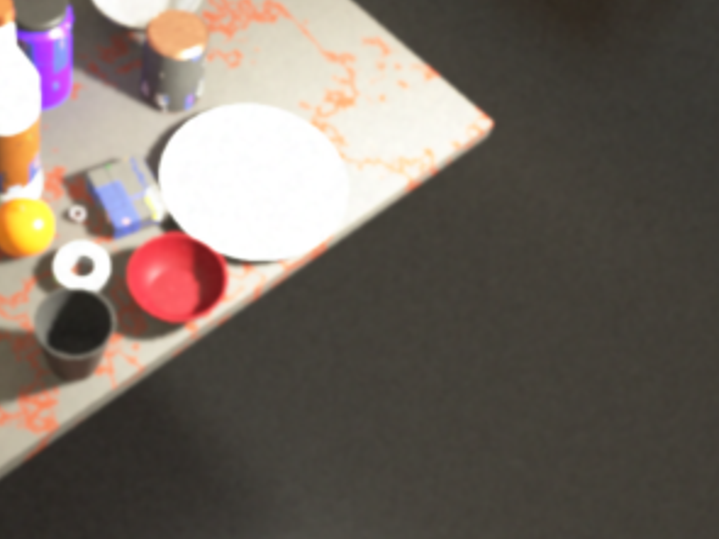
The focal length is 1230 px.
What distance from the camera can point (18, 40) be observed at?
1313 mm

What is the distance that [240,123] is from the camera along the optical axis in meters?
1.45

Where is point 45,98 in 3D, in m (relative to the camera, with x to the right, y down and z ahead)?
(-0.366, -0.199, 1.399)

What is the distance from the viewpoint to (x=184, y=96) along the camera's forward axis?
142.9 cm

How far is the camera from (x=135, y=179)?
136.3cm

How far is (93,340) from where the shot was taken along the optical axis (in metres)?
1.27

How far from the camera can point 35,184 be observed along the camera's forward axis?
4.354 ft

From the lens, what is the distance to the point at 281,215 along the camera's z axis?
140.6cm

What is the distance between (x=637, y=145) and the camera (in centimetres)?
260.6

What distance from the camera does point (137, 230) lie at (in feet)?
4.45
